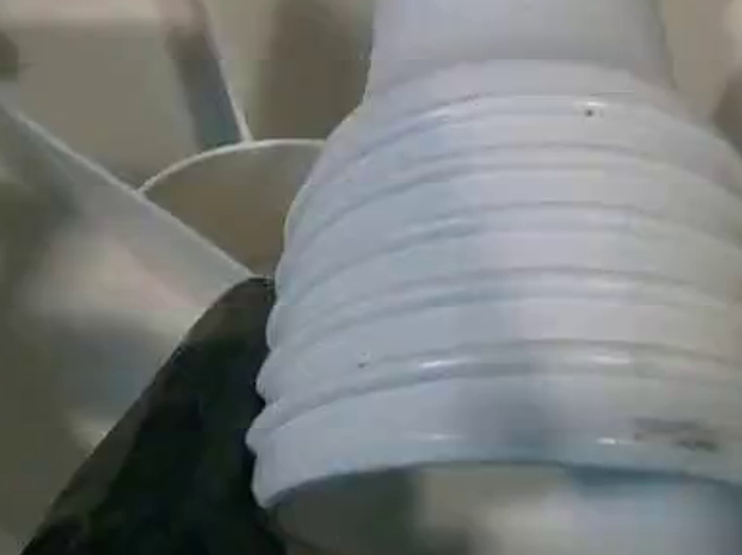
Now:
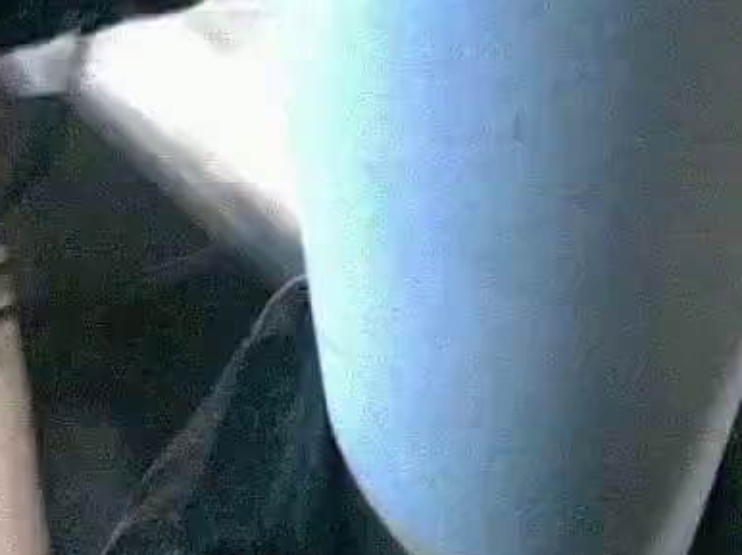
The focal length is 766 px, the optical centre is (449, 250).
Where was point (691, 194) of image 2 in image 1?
moved
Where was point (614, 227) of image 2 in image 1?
moved
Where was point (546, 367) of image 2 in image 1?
moved
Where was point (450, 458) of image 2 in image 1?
moved
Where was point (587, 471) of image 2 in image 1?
moved
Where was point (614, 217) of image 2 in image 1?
moved
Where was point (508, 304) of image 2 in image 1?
moved
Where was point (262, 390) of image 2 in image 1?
on the gripper
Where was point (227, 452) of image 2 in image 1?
on the gripper
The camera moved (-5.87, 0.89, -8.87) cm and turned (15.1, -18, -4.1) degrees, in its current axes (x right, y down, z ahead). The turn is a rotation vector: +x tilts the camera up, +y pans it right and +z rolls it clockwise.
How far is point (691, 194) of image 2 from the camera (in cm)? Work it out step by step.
In image 1: it moved, so can't triangulate
Depth ≈ 4.7 cm
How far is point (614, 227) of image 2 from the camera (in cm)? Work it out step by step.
In image 1: it moved, so can't triangulate
Depth ≈ 4.8 cm
